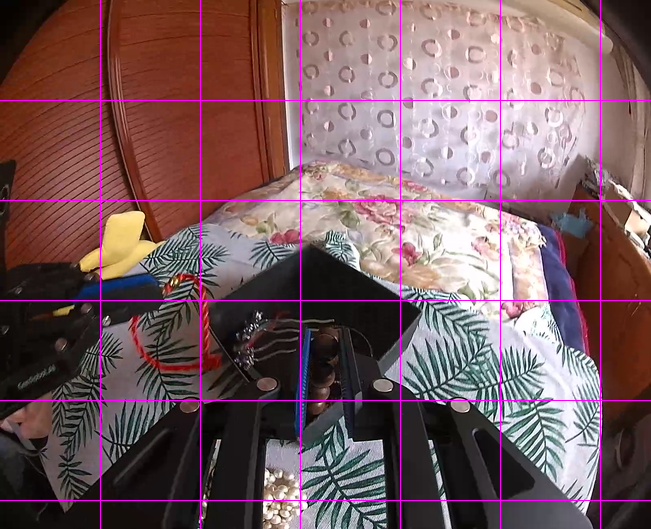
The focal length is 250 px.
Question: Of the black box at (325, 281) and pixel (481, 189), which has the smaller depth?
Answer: The black box at (325, 281)

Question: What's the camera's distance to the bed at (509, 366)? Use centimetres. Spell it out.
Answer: Nineteen centimetres

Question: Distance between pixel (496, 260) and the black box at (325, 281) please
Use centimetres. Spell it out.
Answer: Eighty centimetres

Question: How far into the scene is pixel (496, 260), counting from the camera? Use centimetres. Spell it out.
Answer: Seventy-five centimetres

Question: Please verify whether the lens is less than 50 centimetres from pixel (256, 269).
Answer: Yes

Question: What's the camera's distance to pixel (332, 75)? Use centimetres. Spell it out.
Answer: One hundred fifty-one centimetres

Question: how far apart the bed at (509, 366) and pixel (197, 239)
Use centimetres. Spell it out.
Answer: Forty-six centimetres

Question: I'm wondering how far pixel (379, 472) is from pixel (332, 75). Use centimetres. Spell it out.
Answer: Two hundred twenty centimetres

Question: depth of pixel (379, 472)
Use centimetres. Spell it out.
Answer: Fourteen centimetres

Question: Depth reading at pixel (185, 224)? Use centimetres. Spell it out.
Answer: Ninety-one centimetres

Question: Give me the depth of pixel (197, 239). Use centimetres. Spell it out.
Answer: Thirty-seven centimetres

